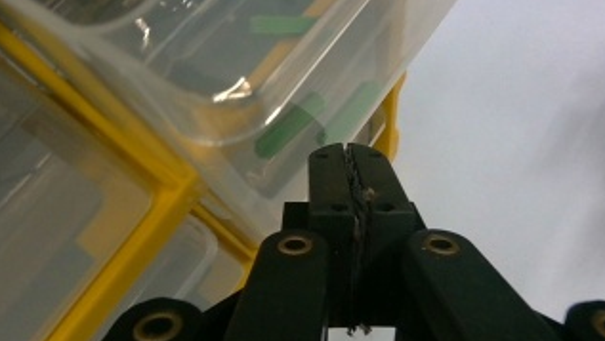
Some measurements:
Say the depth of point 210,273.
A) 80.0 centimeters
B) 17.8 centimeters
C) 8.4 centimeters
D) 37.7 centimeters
B) 17.8 centimeters
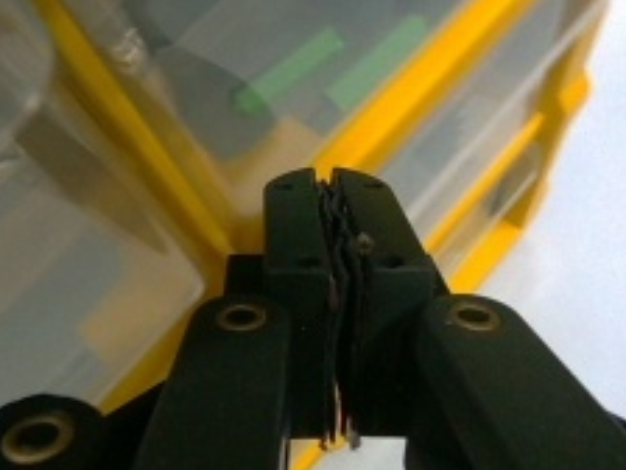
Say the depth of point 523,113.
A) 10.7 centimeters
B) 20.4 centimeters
B) 20.4 centimeters
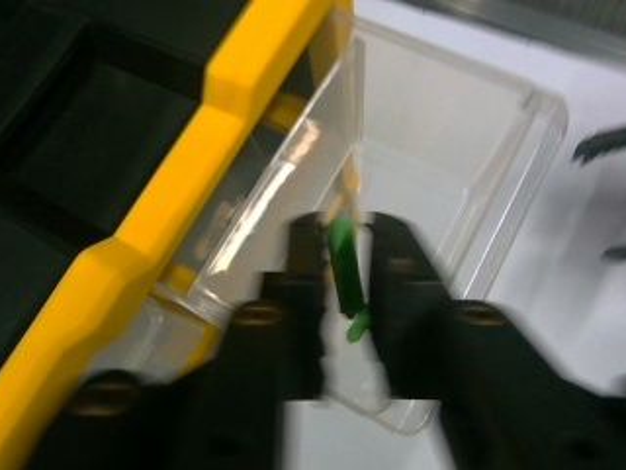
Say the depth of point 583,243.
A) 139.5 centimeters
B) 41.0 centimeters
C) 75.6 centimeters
B) 41.0 centimeters
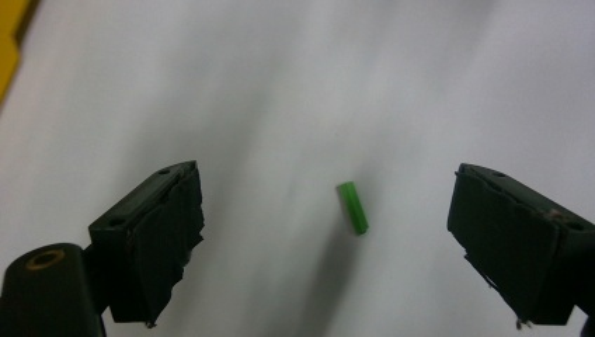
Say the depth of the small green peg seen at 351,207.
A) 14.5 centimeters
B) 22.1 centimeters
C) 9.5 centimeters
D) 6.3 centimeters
A) 14.5 centimeters
